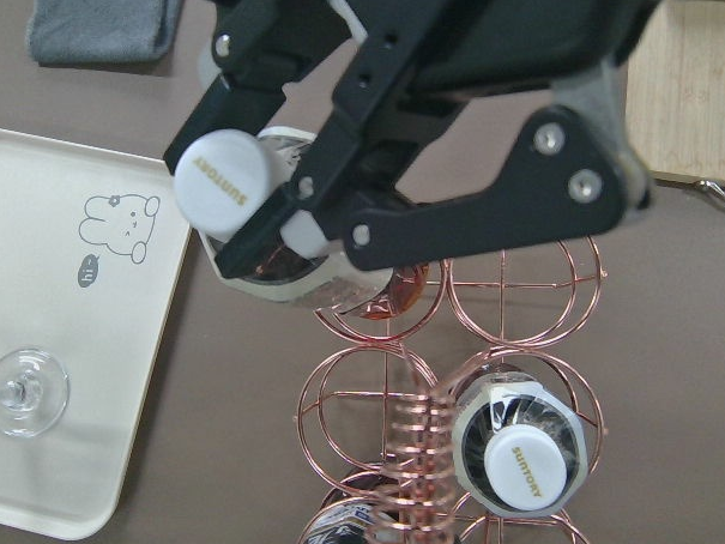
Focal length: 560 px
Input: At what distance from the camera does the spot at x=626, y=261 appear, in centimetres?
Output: approximately 46.2 centimetres
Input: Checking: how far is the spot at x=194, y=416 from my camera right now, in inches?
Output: approximately 17.6 inches
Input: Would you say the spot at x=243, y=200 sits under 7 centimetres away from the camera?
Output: no
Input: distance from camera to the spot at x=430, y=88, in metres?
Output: approximately 0.112 metres
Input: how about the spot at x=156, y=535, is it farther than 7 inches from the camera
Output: yes
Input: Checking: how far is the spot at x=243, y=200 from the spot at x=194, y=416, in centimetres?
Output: approximately 34.2 centimetres
